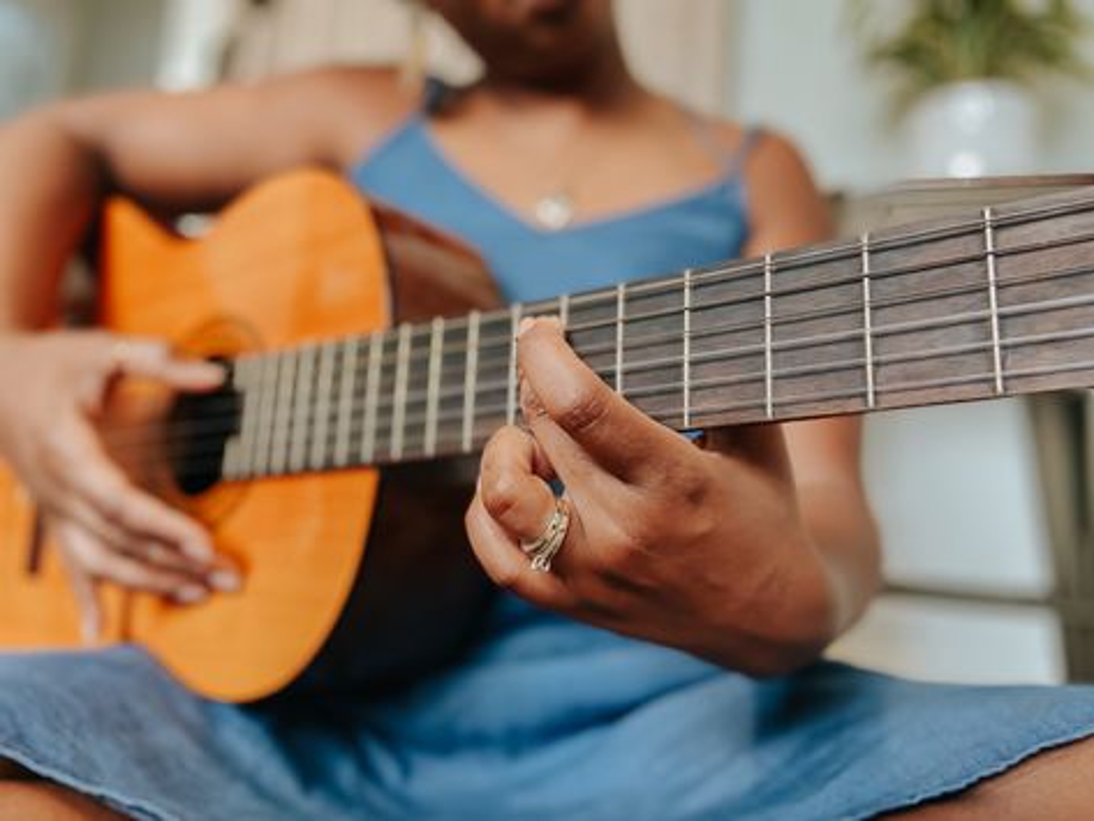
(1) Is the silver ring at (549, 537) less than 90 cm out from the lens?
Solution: Yes
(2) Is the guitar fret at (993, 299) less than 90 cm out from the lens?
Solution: Yes
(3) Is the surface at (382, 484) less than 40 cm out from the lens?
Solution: No
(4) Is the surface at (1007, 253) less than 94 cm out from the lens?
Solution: Yes
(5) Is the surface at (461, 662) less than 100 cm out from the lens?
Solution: Yes
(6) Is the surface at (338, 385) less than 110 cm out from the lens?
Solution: Yes
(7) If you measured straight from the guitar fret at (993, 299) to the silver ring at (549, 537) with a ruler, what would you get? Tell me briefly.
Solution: Roughly 13.9 cm in a straight line.
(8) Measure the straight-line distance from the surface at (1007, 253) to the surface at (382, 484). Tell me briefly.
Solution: They're about 26.9 cm apart.
